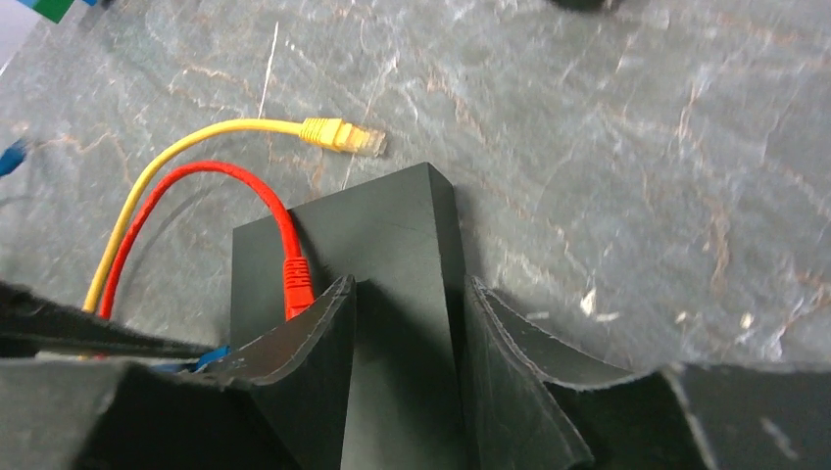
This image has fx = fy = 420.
Question: If the jaws kept going straight ahead, would they pass within 1.5 centimetres of the yellow plug? Write 1 for yes and 0 for no.
Answer: 0

Question: How far forward until the jaws are level with the yellow plug in cm? Leave out the unit.
Answer: 8.1

